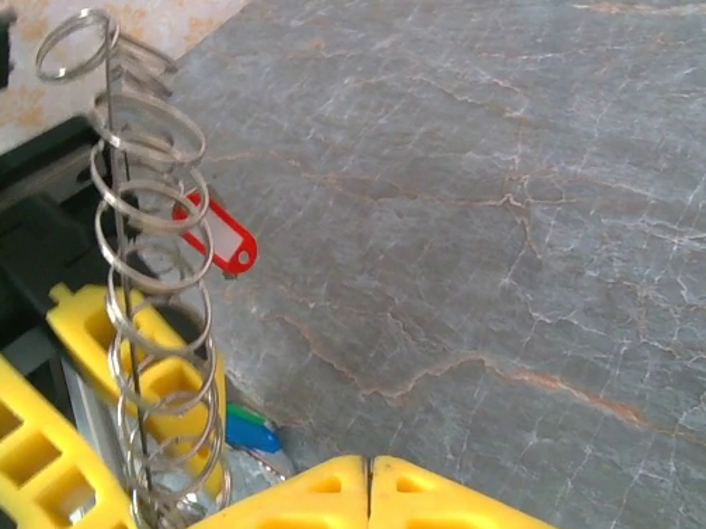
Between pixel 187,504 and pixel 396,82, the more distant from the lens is pixel 396,82.
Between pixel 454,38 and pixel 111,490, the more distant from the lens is pixel 454,38.
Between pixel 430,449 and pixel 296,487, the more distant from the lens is pixel 430,449.
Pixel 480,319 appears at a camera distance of 259 millimeters.
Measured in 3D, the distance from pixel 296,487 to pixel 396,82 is 365 millimeters.
